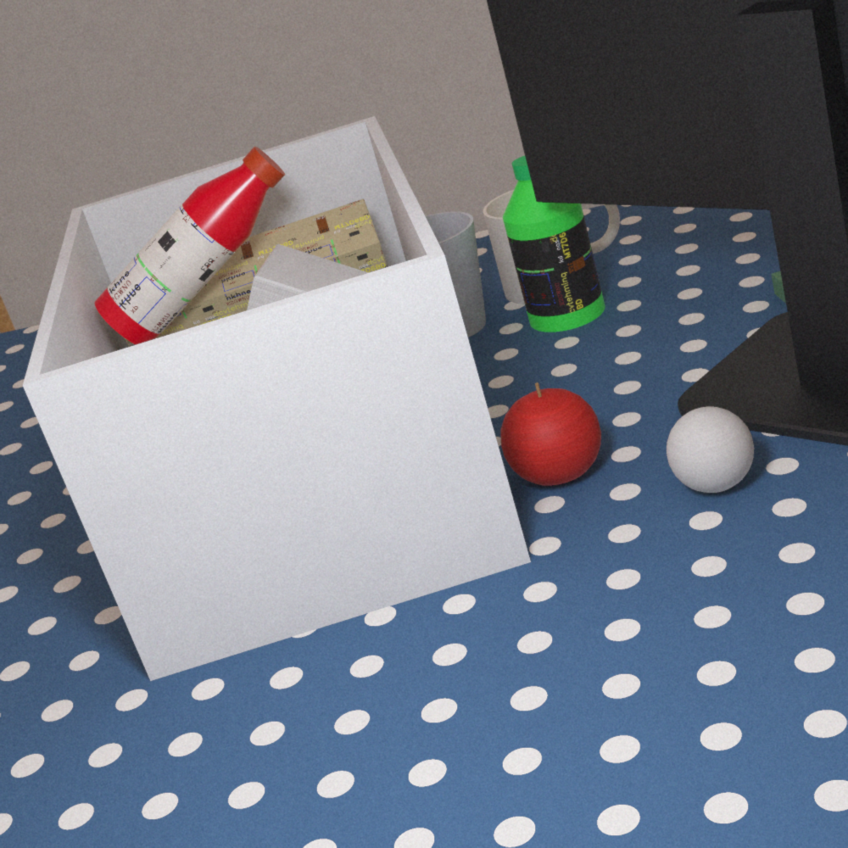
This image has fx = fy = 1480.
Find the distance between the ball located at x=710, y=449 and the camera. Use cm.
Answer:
~94.8 centimeters.
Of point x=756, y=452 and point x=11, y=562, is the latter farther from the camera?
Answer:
Yes.
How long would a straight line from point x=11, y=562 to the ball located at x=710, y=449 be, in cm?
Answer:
~56.5 centimeters.
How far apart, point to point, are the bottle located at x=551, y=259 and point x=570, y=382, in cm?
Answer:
~12.4 centimeters.
